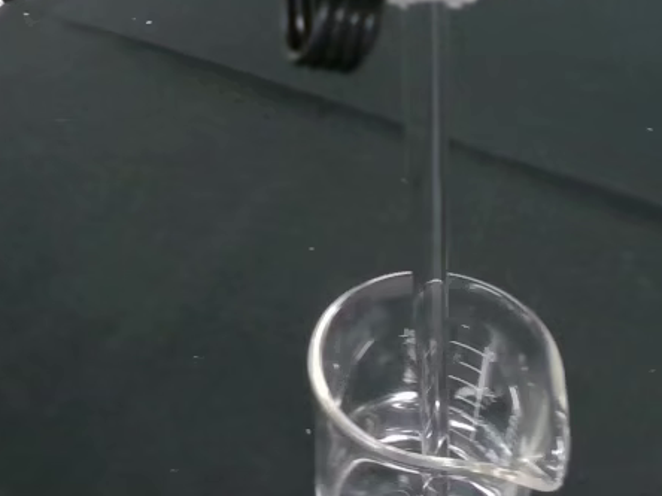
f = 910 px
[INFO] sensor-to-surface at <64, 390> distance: 36.1 centimeters
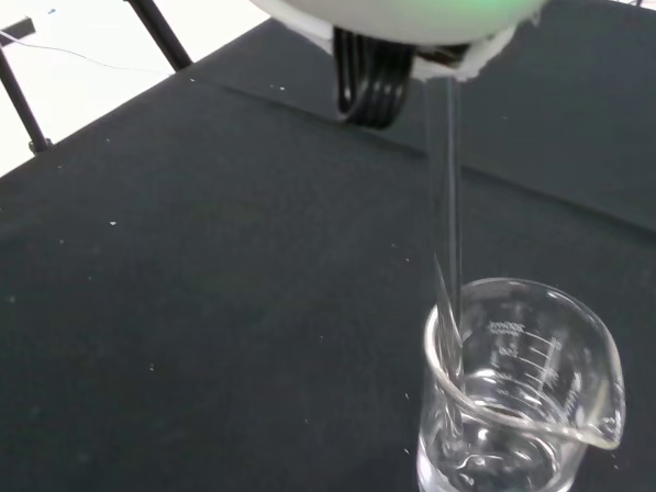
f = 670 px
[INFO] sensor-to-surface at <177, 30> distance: 219.3 centimeters
